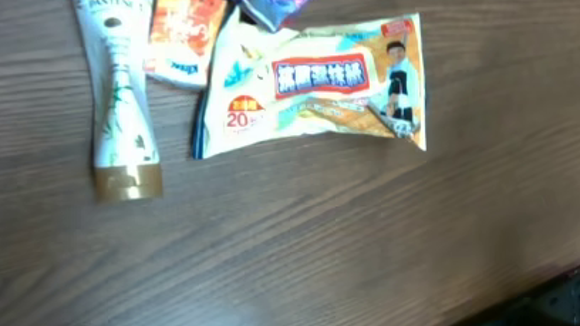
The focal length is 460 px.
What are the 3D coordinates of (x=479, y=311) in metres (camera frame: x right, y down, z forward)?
(0.235, 0.184, 0.542)

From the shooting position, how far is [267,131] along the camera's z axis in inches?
16.38

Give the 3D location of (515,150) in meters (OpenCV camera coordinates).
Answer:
(0.280, -0.016, 0.549)

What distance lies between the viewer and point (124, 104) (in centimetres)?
34.9

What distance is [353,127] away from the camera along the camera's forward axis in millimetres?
420

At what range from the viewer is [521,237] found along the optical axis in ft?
1.84

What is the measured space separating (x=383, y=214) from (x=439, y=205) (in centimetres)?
7.6

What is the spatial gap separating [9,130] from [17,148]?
15 mm

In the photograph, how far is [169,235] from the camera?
0.42m

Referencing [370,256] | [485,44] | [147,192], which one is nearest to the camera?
[147,192]

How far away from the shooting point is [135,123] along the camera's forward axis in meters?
0.35

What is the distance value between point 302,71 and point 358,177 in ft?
0.43

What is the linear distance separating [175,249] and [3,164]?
0.478 feet

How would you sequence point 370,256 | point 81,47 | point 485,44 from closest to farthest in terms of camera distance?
point 81,47
point 370,256
point 485,44

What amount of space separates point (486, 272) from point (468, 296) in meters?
0.04

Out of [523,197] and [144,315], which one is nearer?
[144,315]

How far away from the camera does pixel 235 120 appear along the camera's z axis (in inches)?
15.46

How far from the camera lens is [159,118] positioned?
16.15 inches

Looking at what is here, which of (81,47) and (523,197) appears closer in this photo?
(81,47)

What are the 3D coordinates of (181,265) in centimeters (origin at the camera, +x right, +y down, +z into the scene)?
(-9.6, 9.2, 42.2)

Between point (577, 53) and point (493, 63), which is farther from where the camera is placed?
point (577, 53)

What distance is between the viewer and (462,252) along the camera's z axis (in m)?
0.53

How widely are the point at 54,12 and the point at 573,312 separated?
66.2cm
